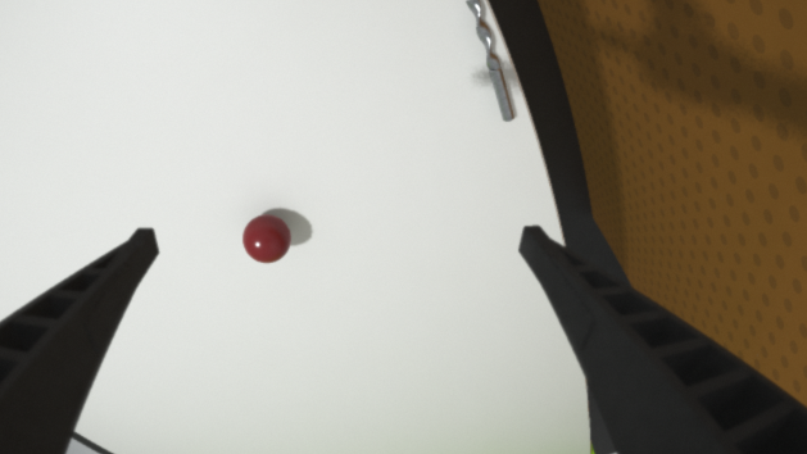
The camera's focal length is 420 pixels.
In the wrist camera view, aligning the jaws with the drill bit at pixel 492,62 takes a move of 3.9 inches to the right and 1.1 inches up.
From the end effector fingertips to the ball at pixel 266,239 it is 8.7 inches.
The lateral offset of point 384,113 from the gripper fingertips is 1.3 inches to the right.
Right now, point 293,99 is 7.9 inches from the gripper tips.
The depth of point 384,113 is 11.1 inches.
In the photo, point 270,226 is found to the left of the gripper.
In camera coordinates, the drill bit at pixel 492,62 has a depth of 9.7 inches.
